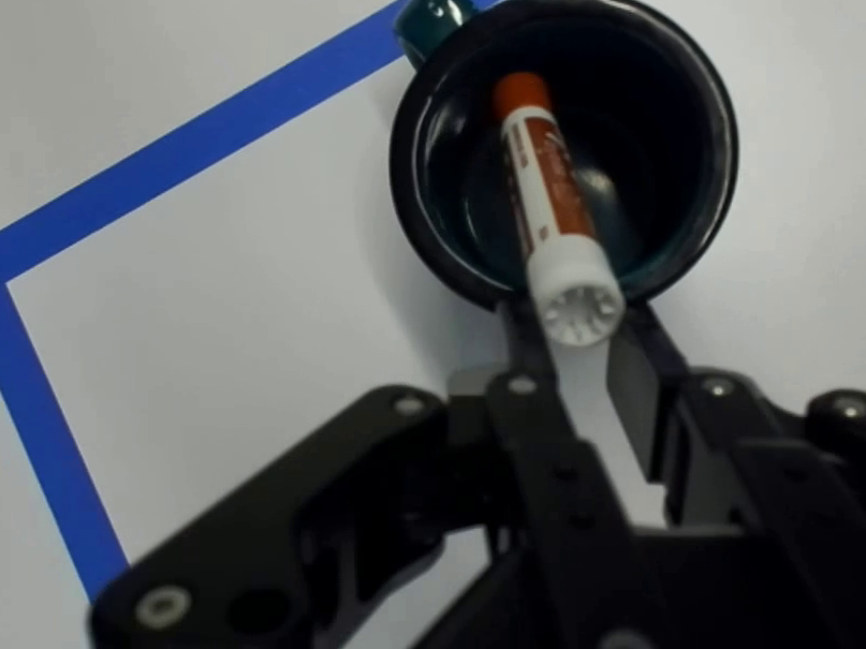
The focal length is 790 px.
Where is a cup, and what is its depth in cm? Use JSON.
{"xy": [640, 94], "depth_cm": 26.3}
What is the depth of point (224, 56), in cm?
35.4
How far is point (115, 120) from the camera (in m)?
0.360
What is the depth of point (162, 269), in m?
0.350
